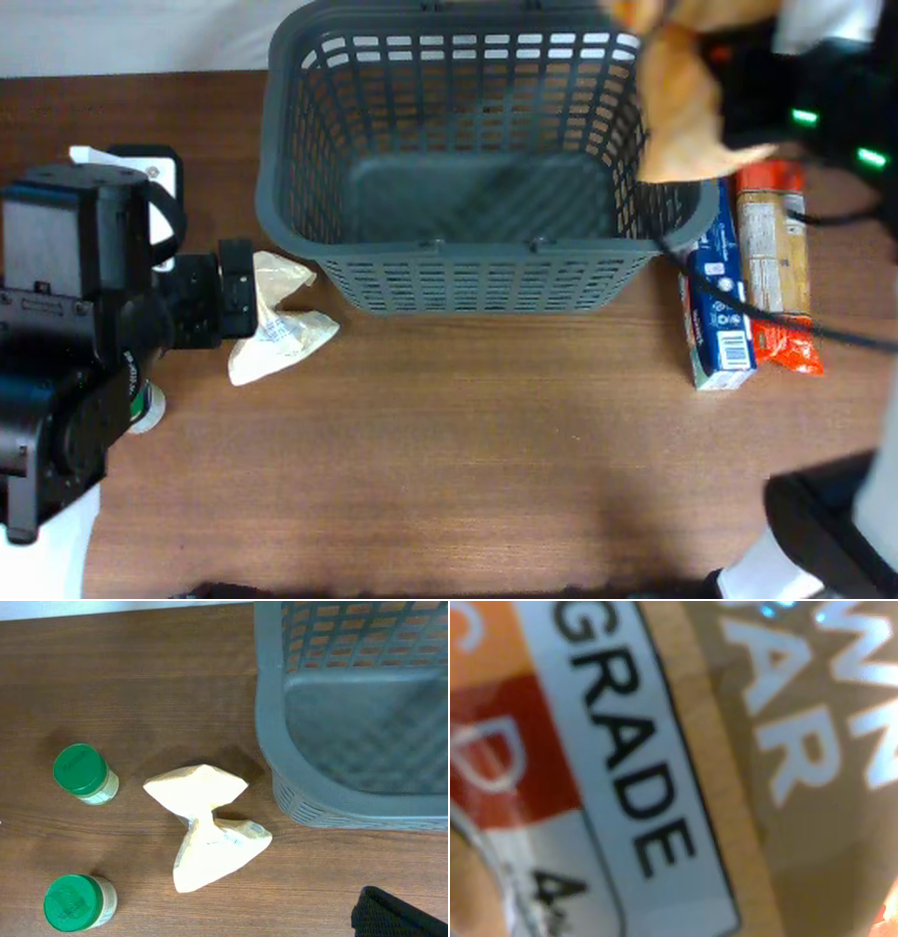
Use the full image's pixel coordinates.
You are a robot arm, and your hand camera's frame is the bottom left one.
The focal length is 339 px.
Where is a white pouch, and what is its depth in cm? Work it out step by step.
Position in the image: (206, 835)
Endpoints: (192, 765), (227, 873)
Size in pixels = sqrt((227 - 192)**2 + (873 - 765)**2) = 114 px
Physical size ~ 14.6 cm
Distance from the camera = focal length * physical size / size in pixels = 339 * 14.6 / 114 = 43.4 cm
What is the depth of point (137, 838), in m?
0.493
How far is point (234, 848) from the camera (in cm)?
42.7
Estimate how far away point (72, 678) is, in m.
0.593
